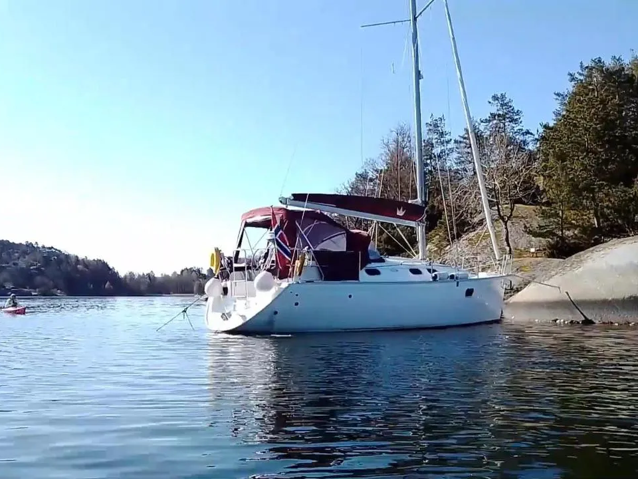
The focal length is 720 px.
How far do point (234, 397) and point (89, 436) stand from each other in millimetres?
2920

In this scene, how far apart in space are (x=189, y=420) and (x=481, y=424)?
365 cm

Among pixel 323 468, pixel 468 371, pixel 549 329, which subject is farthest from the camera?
pixel 549 329

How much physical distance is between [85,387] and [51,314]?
35.7 m

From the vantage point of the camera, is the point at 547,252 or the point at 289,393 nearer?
the point at 289,393

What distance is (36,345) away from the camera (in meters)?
21.5

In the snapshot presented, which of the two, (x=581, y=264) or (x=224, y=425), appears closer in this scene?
(x=224, y=425)

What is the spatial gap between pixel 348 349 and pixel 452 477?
1130cm

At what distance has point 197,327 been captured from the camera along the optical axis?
93.2ft

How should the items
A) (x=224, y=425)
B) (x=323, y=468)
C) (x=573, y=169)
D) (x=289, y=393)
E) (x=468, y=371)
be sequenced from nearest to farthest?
1. (x=323, y=468)
2. (x=224, y=425)
3. (x=289, y=393)
4. (x=468, y=371)
5. (x=573, y=169)

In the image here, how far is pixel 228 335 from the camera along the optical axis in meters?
23.0

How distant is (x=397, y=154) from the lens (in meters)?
56.4

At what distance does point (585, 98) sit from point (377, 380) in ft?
113

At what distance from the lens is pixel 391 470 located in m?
6.66

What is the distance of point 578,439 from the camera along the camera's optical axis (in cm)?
775

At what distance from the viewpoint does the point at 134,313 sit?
4711 centimetres

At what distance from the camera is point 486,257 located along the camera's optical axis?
131 ft

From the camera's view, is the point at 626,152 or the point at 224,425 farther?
the point at 626,152

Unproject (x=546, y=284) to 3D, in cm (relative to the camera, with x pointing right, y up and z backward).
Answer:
(880, -173, -2762)

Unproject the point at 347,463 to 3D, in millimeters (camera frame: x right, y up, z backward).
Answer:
(271, -2144, -6928)

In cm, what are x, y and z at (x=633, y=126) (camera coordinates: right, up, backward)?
(1939, 696, -4391)

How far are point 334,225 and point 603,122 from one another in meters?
22.9

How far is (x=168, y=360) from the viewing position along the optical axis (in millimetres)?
16534
